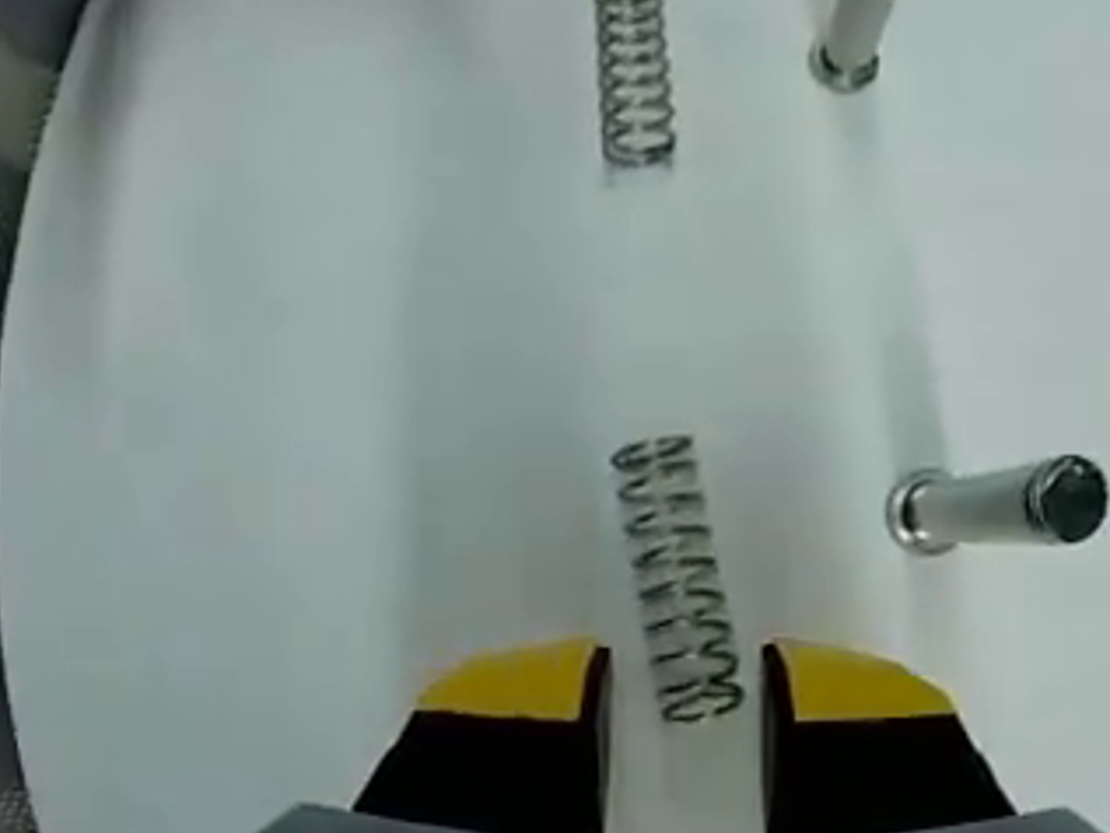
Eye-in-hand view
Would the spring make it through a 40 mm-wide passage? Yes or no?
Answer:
Yes
